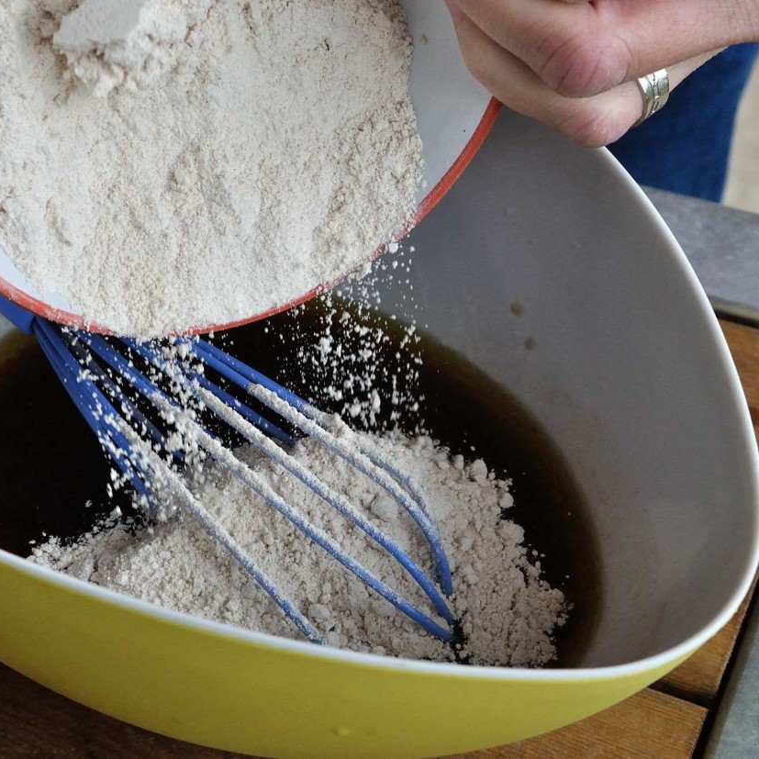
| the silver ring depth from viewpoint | 419 mm. |
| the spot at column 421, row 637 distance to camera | 430 mm. |
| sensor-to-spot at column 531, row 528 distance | 475 mm. |
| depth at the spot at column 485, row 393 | 513 mm. |
